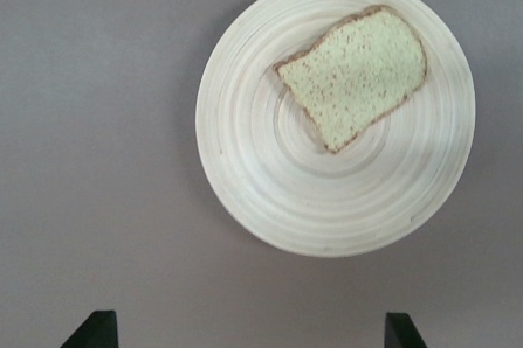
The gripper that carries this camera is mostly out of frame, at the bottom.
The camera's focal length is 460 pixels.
Distance, please: fingertips to the toast at [352, 76]. (Unit: millimeters)
372 mm, roughly.
In image space from the wrist cam, does the gripper go up or down toward the plate at [253, 175]?
Shift up.
Suppose you drive the end effector forward by 200 mm. Would you still come up short of the plate at [253, 175]?
Yes
